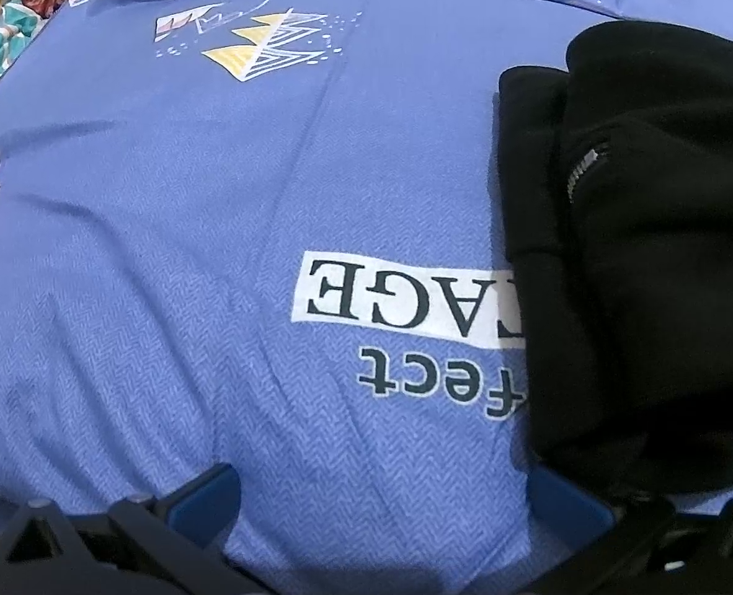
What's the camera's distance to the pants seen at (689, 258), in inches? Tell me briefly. I'd estimate 4.2 inches.
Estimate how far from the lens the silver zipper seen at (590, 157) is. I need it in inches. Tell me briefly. Roughly 5.3 inches.
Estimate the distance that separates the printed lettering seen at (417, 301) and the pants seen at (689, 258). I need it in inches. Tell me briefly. About 3.9 inches.
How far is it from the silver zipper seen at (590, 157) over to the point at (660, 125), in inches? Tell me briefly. Estimated: 1.4 inches.
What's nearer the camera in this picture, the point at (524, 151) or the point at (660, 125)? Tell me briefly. It's the point at (660, 125).
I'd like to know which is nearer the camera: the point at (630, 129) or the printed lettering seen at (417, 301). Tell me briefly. The point at (630, 129) is closest.
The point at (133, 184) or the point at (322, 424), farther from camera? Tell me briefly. Probably the point at (133, 184).
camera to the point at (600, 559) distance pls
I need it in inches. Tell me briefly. Roughly 2.5 inches from the viewpoint.
